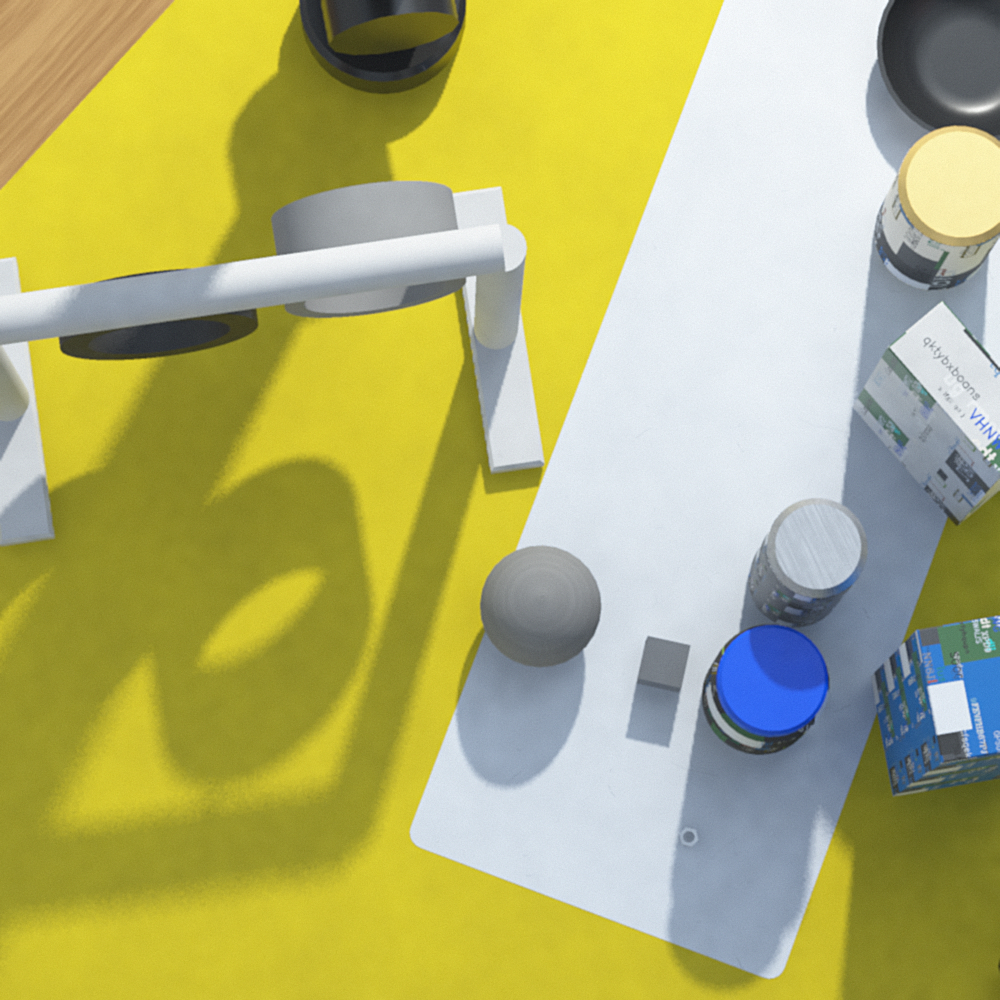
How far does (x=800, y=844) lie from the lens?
213.0 cm

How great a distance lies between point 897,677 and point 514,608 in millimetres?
211

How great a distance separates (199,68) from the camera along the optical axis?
219.3cm

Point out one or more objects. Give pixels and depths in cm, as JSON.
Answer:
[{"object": "jar", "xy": [765, 689], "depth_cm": 204.5}]

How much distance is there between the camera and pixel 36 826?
83.66 inches

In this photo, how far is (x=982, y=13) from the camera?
2.20m

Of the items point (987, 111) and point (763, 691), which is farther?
point (987, 111)

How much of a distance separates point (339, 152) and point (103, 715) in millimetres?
345

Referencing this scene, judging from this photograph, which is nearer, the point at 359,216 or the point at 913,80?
the point at 359,216

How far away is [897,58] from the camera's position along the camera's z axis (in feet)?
7.18

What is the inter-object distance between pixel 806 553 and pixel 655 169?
0.928 feet

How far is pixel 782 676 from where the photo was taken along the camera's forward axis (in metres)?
2.05

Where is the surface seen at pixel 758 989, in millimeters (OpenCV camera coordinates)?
(142, 269, 2117)

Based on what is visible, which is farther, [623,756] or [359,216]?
[623,756]

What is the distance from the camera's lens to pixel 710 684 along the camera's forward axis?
6.780ft

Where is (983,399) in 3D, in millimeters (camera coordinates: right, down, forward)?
(250, -52, 1993)

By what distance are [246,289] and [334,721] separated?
0.30m

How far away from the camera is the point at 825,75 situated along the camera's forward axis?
2198 millimetres
